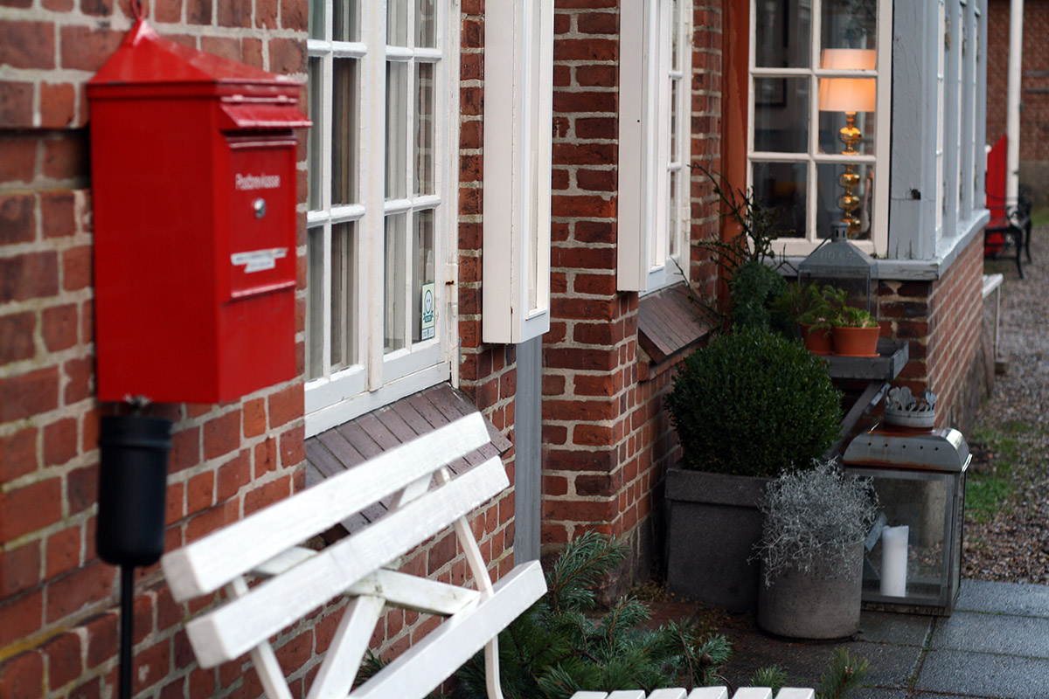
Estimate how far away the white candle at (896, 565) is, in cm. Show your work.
Edges: (895, 526), (892, 596)
True span ≈ 29.0 cm
Span in the image = √((895 − 892)² + (596 − 526)²) = 70 px
Focal length ≈ 1360 px
Distance from the camera = focal length × true span / span in the image = 1360 × 29.0 / 70 = 563.4 cm
